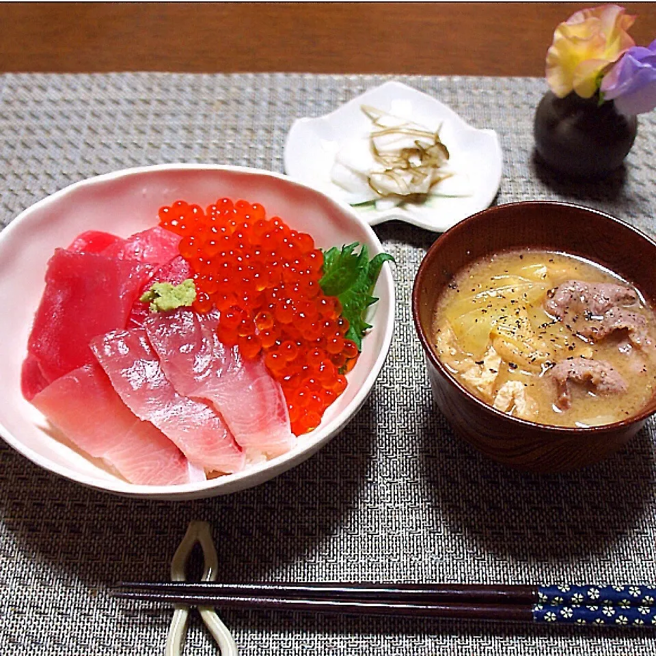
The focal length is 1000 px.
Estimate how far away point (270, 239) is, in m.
0.437
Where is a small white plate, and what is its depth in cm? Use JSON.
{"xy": [419, 111], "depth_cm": 55.3}
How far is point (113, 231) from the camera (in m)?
0.473
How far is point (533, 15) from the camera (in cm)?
61.2
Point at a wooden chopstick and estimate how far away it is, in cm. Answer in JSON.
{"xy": [333, 592], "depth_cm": 39.1}
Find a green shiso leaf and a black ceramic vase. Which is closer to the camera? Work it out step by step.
Green shiso leaf: at (352, 283), depth ≈ 43.6 cm
Black ceramic vase: at (581, 134), depth ≈ 50.3 cm
Depths: 43.6 < 50.3
Answer: green shiso leaf
